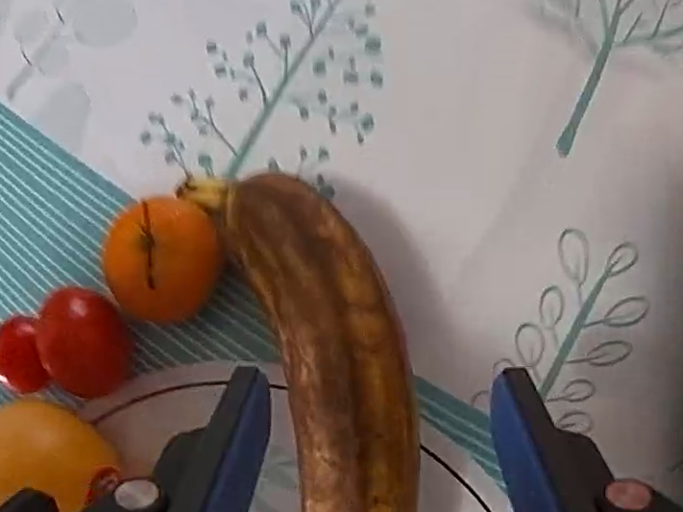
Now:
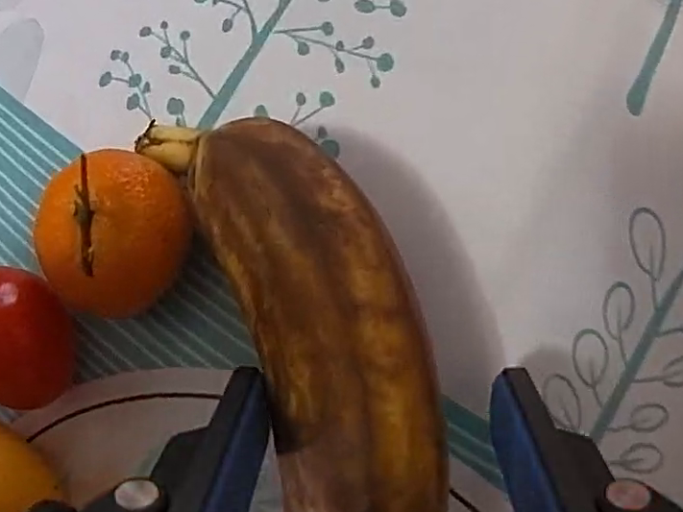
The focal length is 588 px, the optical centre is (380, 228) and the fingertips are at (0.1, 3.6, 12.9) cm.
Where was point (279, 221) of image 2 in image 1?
[291, 246]
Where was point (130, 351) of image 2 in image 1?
[174, 350]
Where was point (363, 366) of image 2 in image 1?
[351, 345]
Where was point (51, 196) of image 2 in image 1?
[116, 231]
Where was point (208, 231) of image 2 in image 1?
[237, 256]
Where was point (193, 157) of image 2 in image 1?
[224, 201]
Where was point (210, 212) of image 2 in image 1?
[239, 242]
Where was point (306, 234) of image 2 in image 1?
[310, 255]
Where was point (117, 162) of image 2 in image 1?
[169, 206]
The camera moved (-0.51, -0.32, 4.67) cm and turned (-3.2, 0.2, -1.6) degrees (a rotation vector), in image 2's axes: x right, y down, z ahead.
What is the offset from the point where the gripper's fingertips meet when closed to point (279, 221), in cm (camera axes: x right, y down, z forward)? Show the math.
Same point in image 1: (291, 246)
Lens distortion: too large to triangulate
Depth by eye ≈ 11.2 cm
Right of the camera = (x - centre x) × depth / focal length = (279 - 380) × 11.2 / 588 = -1.9 cm
Down from the camera = (y - centre y) × depth / focal length = (221 - 228) × 11.2 / 588 = -0.1 cm
Offset = (right, down, depth) - fingertips = (-1.9, -0.1, 11.2) - (0.1, 3.6, 12.9) = (-2.0, -3.7, -1.7) cm
Between the fingers? no
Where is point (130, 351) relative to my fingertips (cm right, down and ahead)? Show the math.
Same point in image 1: (174, 350)
Lens distortion: too large to triangulate
Depth by eye ≈ 14.2 cm
Right of the camera ≈ -6.6 cm
Down from the camera ≈ 3.2 cm
Offset = (right, down, depth) - fingertips = (-6.6, 3.2, 14.2) - (0.1, 3.6, 12.9) = (-6.7, -0.4, 1.3) cm
Between the fingers? no
